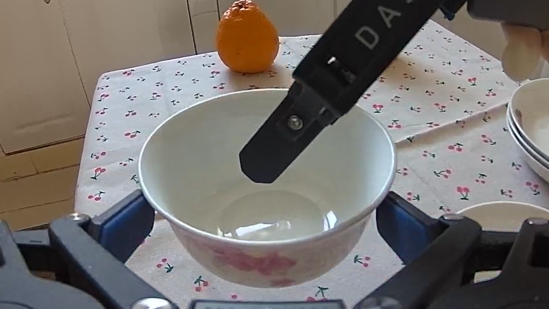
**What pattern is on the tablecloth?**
Small red cherries

**How wide does the orange at (248, 36) measure (centimetres)? Reply in plain English.**
The orange at (248, 36) has a width of 8.0 centimetres.

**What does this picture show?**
A robot or hand-held gripper is positioned around a white bowl at a table, with an orange fruit and other dishes nearby.

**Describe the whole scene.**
A dark gripper is around a white bowl with a pink floral design, and another dark tool or arm reaches over the bowl. An orange fruit sits behind it on a table with a cherry-patterned cloth, and more white dishes are at the right. Pale cabinets and part of the floor can be seen in the background.

